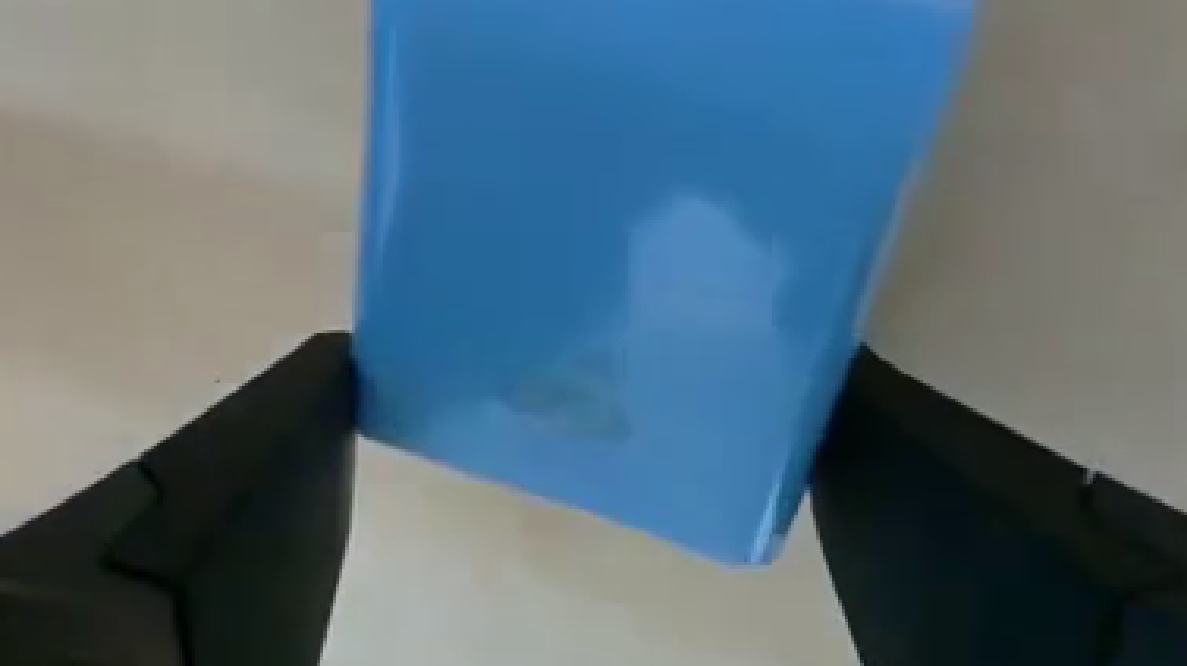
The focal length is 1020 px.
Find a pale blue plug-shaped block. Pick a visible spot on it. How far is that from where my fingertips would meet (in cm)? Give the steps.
Where the fingertips would meet: pixel (574, 382), depth: about 11.0 cm
Pale blue plug-shaped block: pixel (645, 196), depth: about 8.3 cm
Ahead = object depth - fingertip depth = 8.3 - 11.0 = -2.7 cm
Right of the fingertips: about 0.3 cm
Down from the fingertips: about -2.0 cm
Straight-line distance = sqrt(ahead^2 + right^2 + down^2) = sqrt((-2.7)^2 + 0.3^2 + (-2.0)^2) = 3.4 cm
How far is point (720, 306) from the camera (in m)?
0.085
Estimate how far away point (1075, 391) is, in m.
0.097
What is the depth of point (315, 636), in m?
0.089
